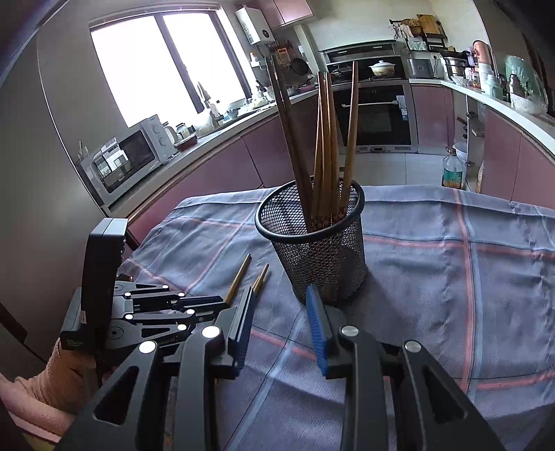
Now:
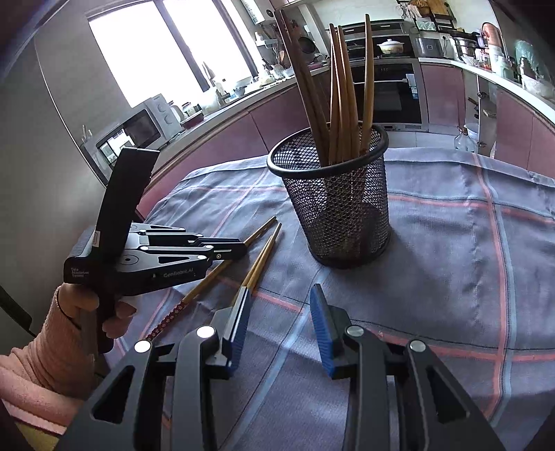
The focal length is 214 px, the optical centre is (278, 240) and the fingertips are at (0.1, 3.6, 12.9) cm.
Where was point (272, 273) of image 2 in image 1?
[259, 311]
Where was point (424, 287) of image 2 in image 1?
[394, 326]
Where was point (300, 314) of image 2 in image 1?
[284, 348]
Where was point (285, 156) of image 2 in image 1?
[272, 210]
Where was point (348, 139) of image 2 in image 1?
[329, 196]
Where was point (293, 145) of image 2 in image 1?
[280, 198]
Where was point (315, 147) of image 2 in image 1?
[299, 199]
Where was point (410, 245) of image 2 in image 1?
[384, 287]
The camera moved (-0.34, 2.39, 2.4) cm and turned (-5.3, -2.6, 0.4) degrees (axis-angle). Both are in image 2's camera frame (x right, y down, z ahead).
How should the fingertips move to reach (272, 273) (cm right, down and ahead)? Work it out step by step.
Match in image 1: (259, 311)
Lens distortion: too large to triangulate
Depth: about 20.4 cm
Right of the camera = (x - centre x) * depth / focal length = (272 - 278) * 20.4 / 214 = -0.6 cm
Down from the camera = (y - centre y) * depth / focal length = (273 - 240) * 20.4 / 214 = 3.1 cm
From the fingertips = (right, down, depth) - fingertips = (-0.6, 3.1, 20.4) - (0.1, 3.6, 12.9) = (-0.7, -0.5, 7.5) cm
Between the fingers? no
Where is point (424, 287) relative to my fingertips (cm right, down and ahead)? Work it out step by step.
Match in image 1: (394, 326)
Lens distortion: too large to triangulate
Depth: about 13.3 cm
Right of the camera: about 11.2 cm
Down from the camera: about 3.6 cm
From the fingertips = (right, down, depth) - fingertips = (11.2, 3.6, 13.3) - (0.1, 3.6, 12.9) = (11.1, 0.0, 0.4) cm
Between the fingers? no
